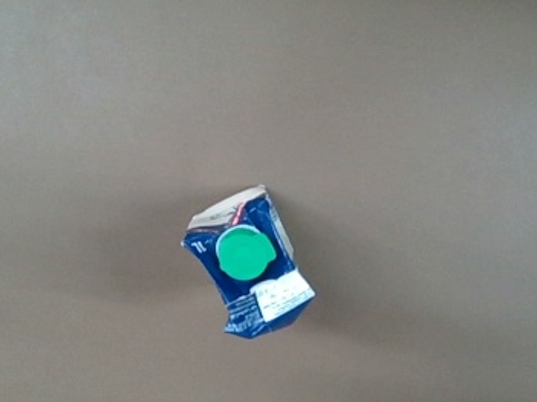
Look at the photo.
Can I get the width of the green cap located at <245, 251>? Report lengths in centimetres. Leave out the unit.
3.5
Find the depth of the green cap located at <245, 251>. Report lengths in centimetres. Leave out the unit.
37.2
